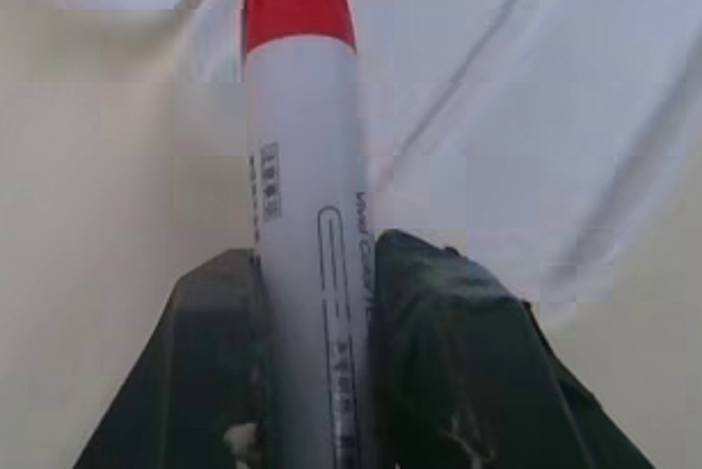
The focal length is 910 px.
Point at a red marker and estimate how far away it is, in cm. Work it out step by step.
Position in the image: (305, 218)
Endpoints: (263, 284), (370, 278)
Apparent span = sqrt((370 - 263)^2 + (284 - 278)^2) = 107 px
Physical span ≈ 1.1 cm
Distance from the camera = focal length * physical span / apparent span = 910 * 1.1 / 107 = 9.4 cm
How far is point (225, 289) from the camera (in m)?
0.09
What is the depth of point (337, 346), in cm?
8.8
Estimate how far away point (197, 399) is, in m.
0.07
